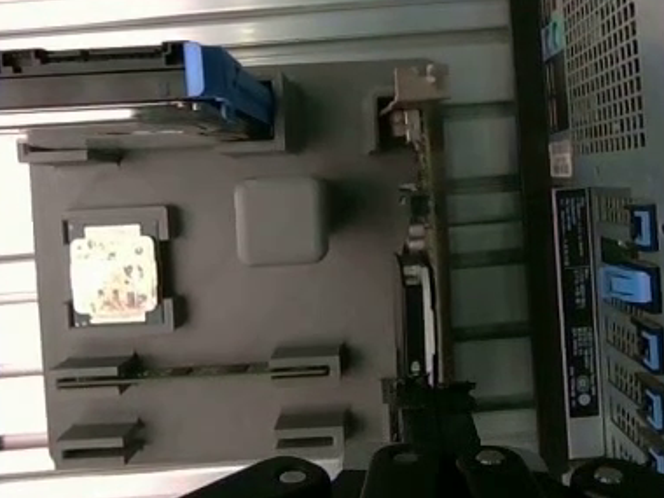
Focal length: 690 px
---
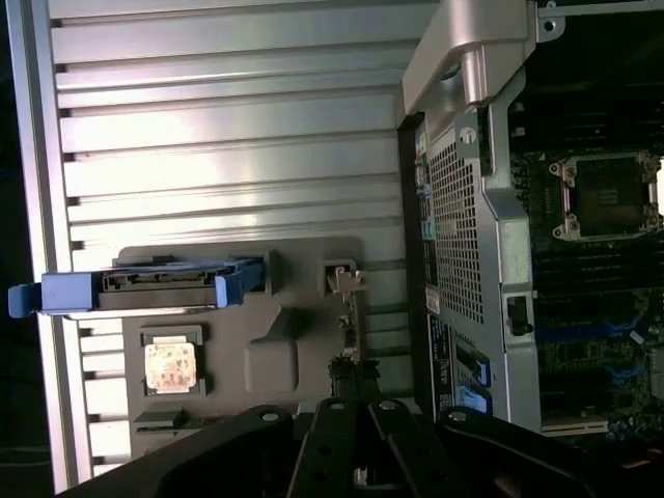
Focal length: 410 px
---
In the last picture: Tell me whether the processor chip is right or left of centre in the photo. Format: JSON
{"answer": "left"}
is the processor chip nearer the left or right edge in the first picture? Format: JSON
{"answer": "left"}
